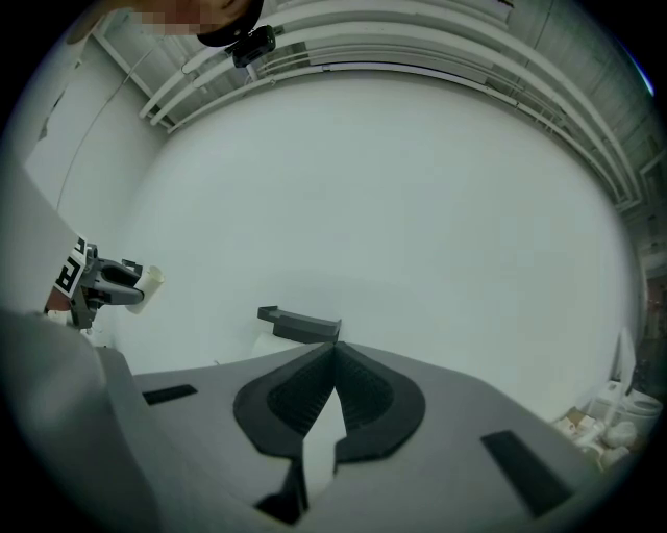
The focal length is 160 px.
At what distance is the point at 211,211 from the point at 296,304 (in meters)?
0.508

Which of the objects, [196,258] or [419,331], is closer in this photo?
[419,331]

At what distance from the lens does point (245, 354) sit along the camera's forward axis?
0.376m

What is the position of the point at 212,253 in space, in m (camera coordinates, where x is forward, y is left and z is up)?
(0.461, 0.427, 0.038)

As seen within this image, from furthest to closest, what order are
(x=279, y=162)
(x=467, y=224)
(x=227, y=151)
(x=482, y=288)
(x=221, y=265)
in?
(x=227, y=151)
(x=279, y=162)
(x=221, y=265)
(x=467, y=224)
(x=482, y=288)

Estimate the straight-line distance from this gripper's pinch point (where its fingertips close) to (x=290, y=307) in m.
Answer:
0.313

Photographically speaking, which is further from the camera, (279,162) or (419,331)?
(279,162)

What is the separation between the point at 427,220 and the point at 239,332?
62.6 centimetres

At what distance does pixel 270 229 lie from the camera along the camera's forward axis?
17.62 inches

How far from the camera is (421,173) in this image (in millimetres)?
433

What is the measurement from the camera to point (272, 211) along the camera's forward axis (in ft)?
1.511

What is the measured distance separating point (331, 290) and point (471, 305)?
37.6 centimetres

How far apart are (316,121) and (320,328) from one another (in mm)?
800

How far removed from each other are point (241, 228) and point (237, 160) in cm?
37.0

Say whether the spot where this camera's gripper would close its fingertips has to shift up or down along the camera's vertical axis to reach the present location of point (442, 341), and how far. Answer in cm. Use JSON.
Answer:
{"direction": "down", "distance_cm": 14.2}

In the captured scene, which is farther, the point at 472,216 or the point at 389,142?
the point at 389,142

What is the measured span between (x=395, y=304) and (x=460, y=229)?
0.960 feet

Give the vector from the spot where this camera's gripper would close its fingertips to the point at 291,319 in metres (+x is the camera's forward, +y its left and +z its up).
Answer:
(0.185, 0.080, -0.054)

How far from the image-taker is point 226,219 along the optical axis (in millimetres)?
482

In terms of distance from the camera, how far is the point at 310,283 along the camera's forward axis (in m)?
0.399

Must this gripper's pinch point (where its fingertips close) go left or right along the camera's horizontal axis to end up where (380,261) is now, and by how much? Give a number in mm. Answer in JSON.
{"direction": "right", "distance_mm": 121}

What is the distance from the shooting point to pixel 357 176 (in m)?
0.453

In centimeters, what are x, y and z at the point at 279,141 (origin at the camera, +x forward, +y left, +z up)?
(54.0, 23.5, 51.8)

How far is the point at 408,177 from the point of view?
17.09 inches

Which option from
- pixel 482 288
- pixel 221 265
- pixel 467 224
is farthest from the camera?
pixel 221 265

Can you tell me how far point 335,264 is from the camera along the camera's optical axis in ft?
1.319

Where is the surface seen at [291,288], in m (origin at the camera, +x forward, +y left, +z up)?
(0.402, 0.117, -0.065)
